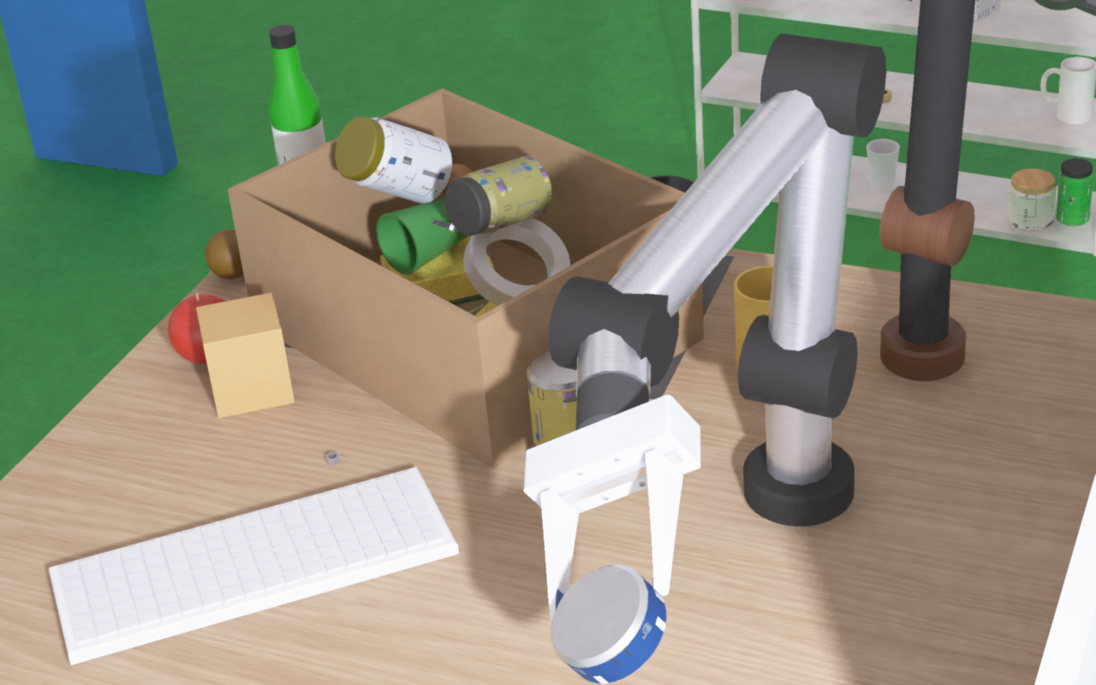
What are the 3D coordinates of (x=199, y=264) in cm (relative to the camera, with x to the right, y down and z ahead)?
(-71.1, -16.0, 399.5)

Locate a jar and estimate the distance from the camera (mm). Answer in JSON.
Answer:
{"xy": [498, 196], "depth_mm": 2017}

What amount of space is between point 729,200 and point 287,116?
808 millimetres

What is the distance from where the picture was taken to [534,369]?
1.832 m

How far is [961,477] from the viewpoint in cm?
184.6

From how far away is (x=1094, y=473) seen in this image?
183.5 cm

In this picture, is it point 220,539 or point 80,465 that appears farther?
point 80,465

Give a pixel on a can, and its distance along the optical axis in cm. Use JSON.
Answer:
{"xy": [608, 624], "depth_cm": 142.4}

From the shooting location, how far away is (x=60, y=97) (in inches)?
169.68

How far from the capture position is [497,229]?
80.34 inches

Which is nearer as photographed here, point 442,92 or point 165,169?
point 442,92

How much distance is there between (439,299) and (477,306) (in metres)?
0.297

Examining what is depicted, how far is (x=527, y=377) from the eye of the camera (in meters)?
1.831

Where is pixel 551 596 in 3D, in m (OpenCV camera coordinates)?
(0.003, 0.193, 1.489)

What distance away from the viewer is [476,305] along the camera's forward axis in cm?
215.6

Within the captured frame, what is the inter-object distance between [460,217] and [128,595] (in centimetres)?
53.1

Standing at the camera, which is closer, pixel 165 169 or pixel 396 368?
pixel 396 368

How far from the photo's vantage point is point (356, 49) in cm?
480.3

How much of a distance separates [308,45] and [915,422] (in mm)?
3175
